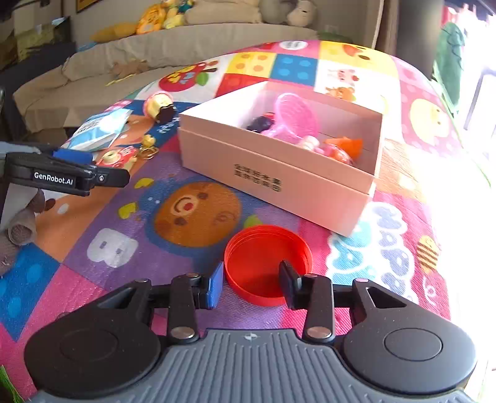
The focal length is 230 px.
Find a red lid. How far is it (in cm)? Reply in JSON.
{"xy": [254, 281], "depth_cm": 14.1}
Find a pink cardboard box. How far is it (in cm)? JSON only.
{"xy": [321, 189], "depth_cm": 18.4}
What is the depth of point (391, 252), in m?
0.188
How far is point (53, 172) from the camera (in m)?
0.134
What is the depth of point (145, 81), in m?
0.934
